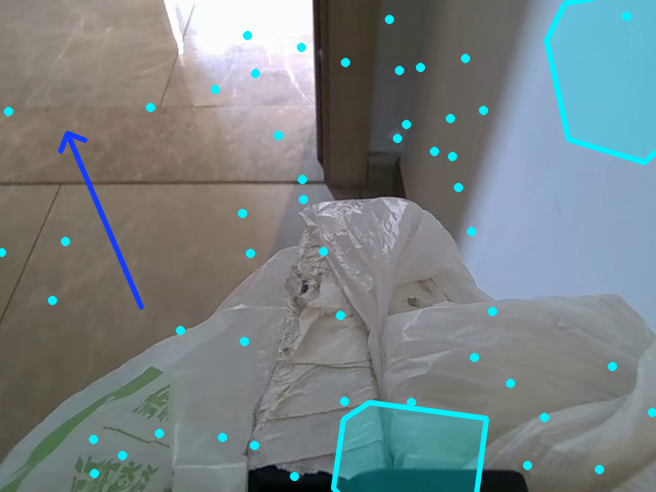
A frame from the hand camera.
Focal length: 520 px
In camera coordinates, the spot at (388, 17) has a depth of seventy-seven centimetres.
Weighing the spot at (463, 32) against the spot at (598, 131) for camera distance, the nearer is the spot at (598, 131).
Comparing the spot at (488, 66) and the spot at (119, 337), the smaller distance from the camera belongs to the spot at (488, 66).
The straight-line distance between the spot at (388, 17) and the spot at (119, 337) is sixty-five centimetres.
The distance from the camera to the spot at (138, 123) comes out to one hundred sixteen centimetres.
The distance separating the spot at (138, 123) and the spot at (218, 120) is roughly eighteen centimetres.
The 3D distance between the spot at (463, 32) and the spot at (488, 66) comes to ten centimetres.
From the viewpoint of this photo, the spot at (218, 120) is one hundred sixteen centimetres away.
